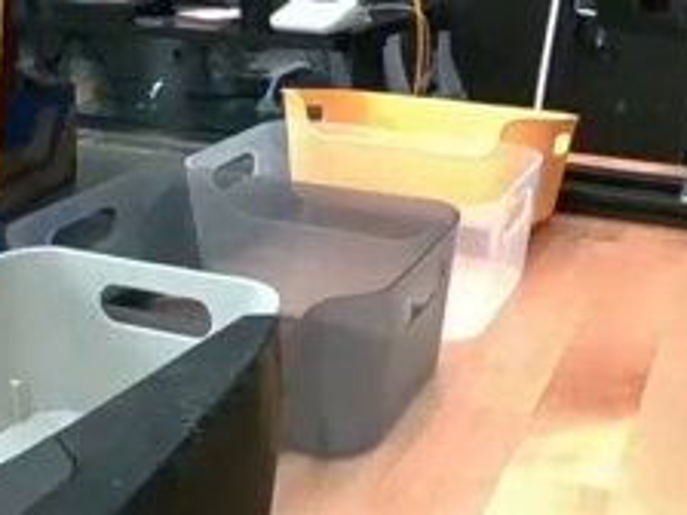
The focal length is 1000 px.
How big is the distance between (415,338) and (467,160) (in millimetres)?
208

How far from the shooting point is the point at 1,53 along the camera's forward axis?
2.371 metres

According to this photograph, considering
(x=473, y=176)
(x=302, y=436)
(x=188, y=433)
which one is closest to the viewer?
(x=188, y=433)

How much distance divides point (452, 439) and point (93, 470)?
0.402 metres

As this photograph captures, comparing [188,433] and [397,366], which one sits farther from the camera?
[397,366]

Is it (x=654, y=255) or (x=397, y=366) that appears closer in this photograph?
(x=397, y=366)

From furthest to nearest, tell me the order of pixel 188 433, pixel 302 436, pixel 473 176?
pixel 473 176 > pixel 302 436 > pixel 188 433

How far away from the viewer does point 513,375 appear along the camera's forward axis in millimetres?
519

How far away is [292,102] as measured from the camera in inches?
29.14

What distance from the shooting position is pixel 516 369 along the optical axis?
52.6cm

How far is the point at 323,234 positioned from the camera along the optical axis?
55.9 cm

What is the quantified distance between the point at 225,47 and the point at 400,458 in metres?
1.895

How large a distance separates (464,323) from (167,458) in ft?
1.626

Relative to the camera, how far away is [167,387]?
0.087 m

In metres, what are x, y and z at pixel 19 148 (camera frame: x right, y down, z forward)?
(-0.921, -0.315, 2.897)

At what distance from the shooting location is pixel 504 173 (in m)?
0.640

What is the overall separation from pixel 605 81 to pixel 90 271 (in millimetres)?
894

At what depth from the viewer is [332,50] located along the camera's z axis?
2107 millimetres

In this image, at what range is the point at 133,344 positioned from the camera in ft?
1.491

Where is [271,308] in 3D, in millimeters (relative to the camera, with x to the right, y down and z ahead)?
(-28, 20, 410)

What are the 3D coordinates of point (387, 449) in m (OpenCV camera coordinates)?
(0.021, 0.086, 0.454)

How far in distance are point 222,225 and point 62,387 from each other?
152 mm
